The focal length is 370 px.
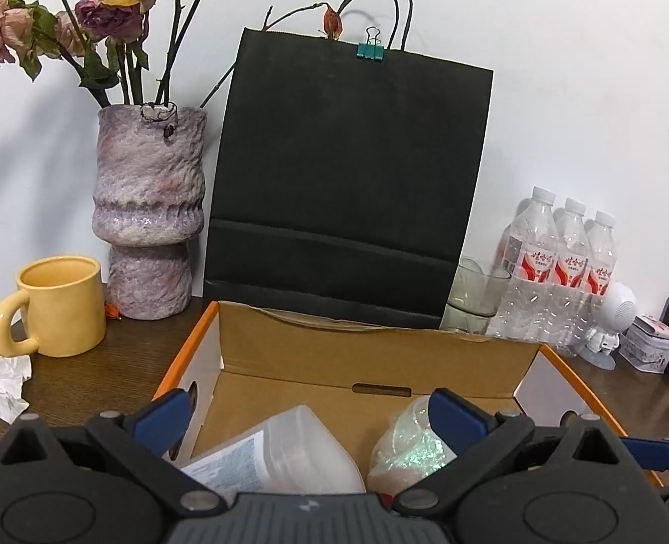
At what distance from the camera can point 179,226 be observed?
36.6cm

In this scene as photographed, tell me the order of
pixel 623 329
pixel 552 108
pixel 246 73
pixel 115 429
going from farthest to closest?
pixel 623 329 > pixel 552 108 > pixel 246 73 > pixel 115 429

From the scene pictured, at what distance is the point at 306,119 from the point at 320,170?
5.2 centimetres

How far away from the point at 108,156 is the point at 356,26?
1.077 ft

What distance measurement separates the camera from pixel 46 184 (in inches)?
17.26

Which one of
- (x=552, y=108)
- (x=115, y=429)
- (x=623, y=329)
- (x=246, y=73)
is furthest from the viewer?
(x=623, y=329)

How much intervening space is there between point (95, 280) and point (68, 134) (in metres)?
0.285

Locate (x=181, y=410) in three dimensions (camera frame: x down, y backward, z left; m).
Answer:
(0.049, -0.119, 0.055)

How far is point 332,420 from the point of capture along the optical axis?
0.973 ft

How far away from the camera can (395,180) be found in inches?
13.75

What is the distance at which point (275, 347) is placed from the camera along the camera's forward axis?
1.065 ft

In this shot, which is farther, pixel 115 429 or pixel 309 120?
pixel 309 120

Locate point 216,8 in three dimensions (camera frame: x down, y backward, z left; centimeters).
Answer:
(-34.4, -37.7, 14.4)

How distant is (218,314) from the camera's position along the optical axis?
1.012 ft

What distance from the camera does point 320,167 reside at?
1.142 feet

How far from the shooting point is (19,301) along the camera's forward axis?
248mm

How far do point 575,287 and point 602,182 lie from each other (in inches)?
6.97

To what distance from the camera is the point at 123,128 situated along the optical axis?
30.6cm

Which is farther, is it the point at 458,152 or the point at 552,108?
the point at 552,108

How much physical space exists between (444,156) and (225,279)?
0.252 metres

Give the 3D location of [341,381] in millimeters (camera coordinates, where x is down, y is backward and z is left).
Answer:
(102, -339, -7)

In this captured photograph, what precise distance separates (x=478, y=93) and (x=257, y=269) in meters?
0.285
